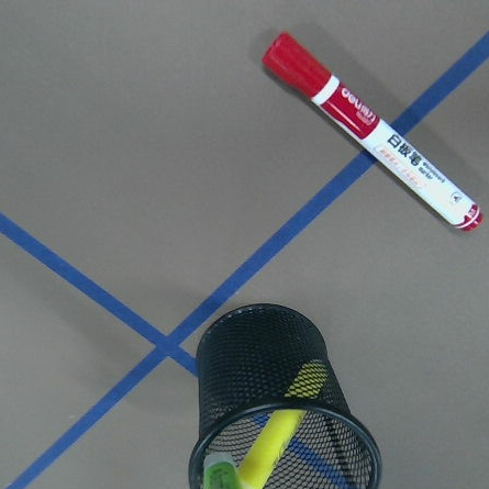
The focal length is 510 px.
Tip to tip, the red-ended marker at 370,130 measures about 0.145 m.
